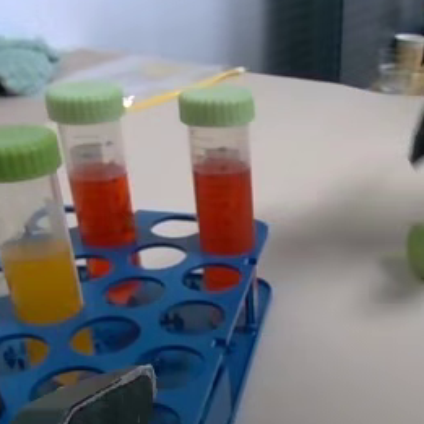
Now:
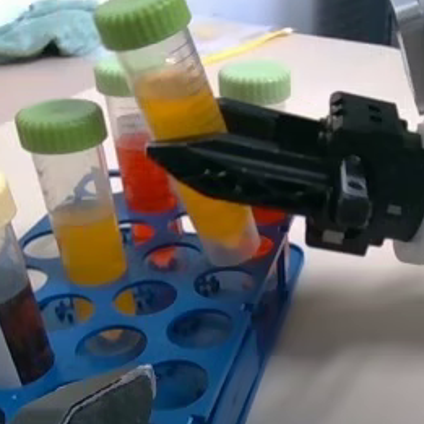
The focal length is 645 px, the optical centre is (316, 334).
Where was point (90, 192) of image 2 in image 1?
[42, 227]
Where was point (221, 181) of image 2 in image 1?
moved
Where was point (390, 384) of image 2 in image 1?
[372, 420]
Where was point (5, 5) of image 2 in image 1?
out of view
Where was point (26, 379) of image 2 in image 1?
out of view
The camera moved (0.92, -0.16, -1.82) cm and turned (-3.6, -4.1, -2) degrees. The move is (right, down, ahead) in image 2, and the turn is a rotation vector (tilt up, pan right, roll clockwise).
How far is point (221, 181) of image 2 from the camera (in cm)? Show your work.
Same point in image 1: it moved, so can't triangulate
Depth by eye ≈ 23.8 cm
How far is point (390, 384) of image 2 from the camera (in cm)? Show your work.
Same point in image 1: (372, 420)
Lens distortion: small
Corrected for the turn = (372, 420) rotated by (3.6, 4.1, 2) degrees = (416, 382)
Parallax in x = 416 - 390 = 26 px
Pixels from centre = 416 - 316 = 100 px
Depth = (focal length · move right - pixels from centre · move ahead) / parallax = (645 · 0.92 - 100 · (-1.82)) / 26 = (593.4 - (-182)) / 26 = 775.4 / 26 = 29.8 cm
